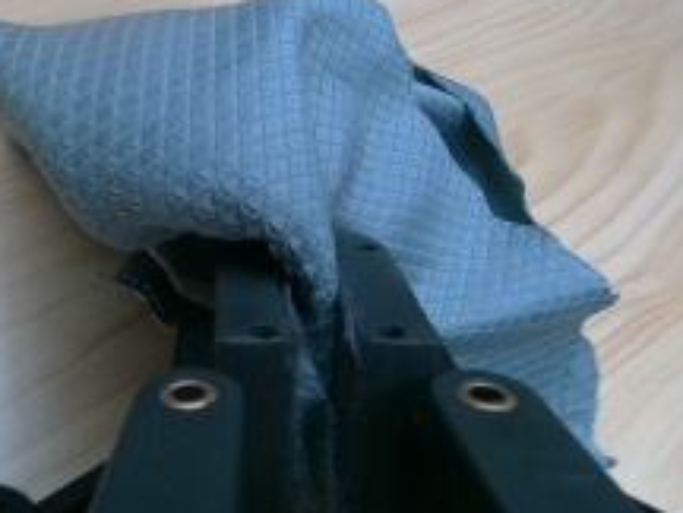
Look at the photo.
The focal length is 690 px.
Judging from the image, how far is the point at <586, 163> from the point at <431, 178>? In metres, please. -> 0.127
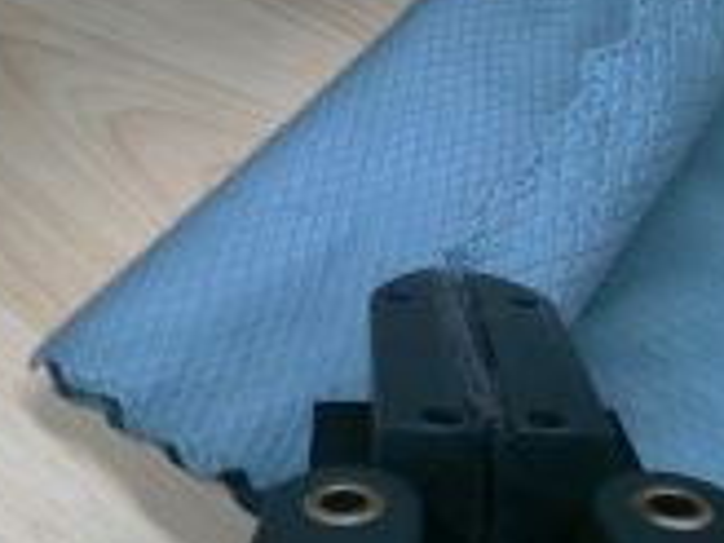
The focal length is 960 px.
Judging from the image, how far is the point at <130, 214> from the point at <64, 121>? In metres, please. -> 0.035
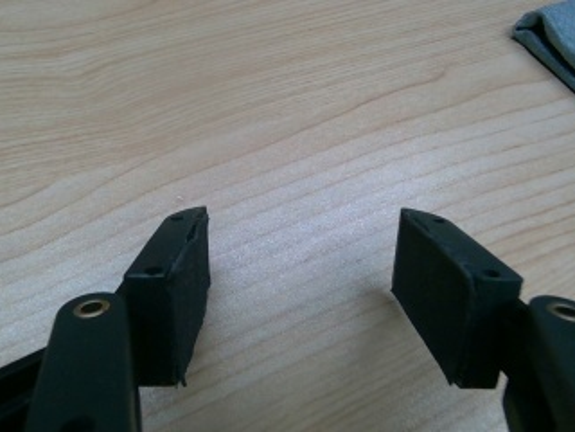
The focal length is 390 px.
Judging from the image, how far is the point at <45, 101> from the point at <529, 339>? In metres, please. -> 0.157
